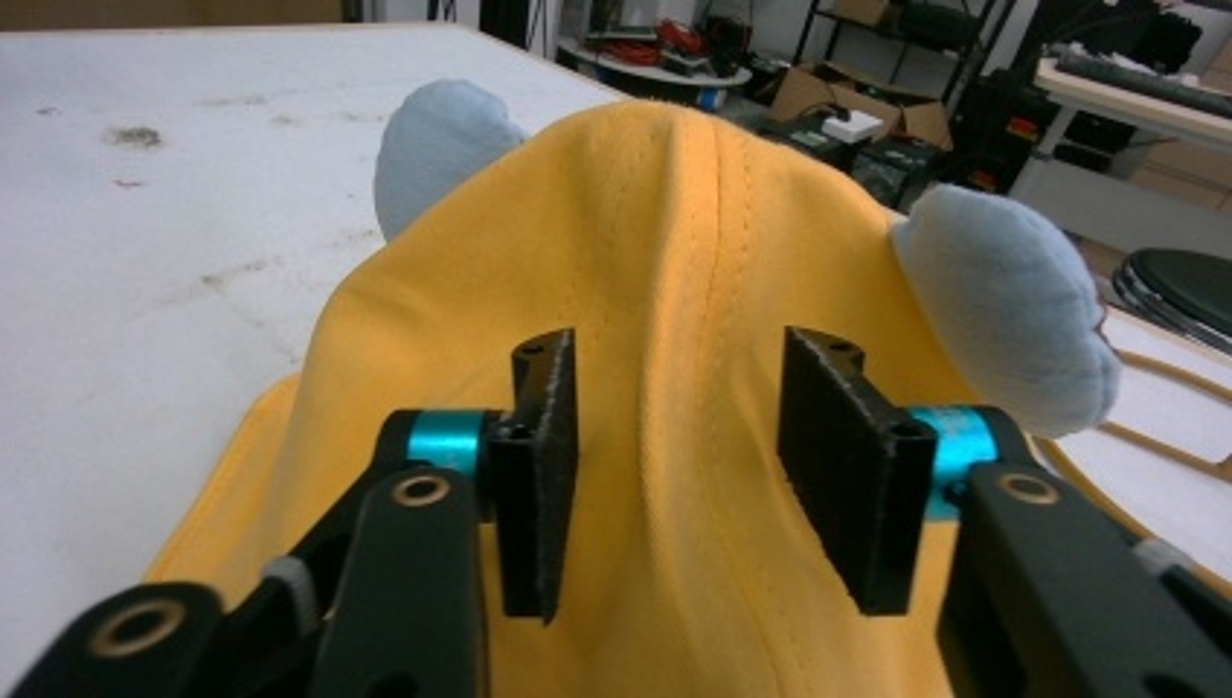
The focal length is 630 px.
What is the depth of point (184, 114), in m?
0.35
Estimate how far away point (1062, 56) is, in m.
1.25
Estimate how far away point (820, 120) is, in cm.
160.2
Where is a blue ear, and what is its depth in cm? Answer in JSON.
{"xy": [451, 132], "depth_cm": 13.6}
